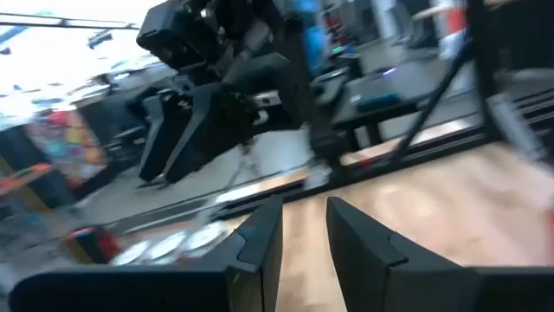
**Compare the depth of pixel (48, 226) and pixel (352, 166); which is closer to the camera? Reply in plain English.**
Pixel (352, 166) is the nearer one.

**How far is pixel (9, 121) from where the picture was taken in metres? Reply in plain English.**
Maybe 3.76 metres.

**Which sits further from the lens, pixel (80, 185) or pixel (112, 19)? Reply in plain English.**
Pixel (80, 185), it's more distant.

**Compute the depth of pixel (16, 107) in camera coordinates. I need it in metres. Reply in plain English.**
I'd say 3.79 metres.

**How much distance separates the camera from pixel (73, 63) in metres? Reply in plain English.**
Looks like 3.95 metres.

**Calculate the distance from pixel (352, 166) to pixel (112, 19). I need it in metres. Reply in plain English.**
Estimated: 4.09 metres.

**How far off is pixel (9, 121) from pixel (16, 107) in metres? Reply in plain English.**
~0.20 metres

